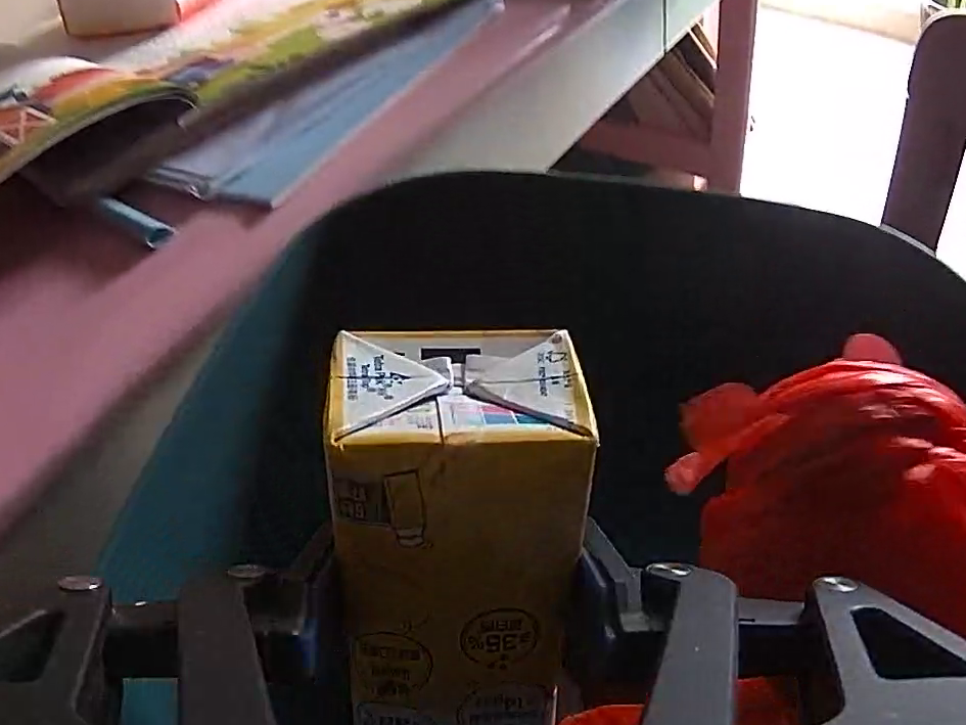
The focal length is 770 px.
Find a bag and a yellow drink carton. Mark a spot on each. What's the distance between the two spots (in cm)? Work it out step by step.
Bag: pixel (875, 477), depth ≈ 11.9 cm
Yellow drink carton: pixel (460, 477), depth ≈ 11.1 cm
Offset across the image ≈ 7.3 cm
Depth offset = 11.9 - 11.1 = 0.8 cm
Total distance = √(offset across the image² + depth offset²) = √(7.3² + 0.8²) = 7.3 cm
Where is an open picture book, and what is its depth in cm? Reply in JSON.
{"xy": [78, 100], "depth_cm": 24.3}
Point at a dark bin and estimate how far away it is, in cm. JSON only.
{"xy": [671, 241], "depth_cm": 25.3}
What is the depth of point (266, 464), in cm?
22.5
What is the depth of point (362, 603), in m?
0.120
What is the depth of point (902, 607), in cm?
8.2
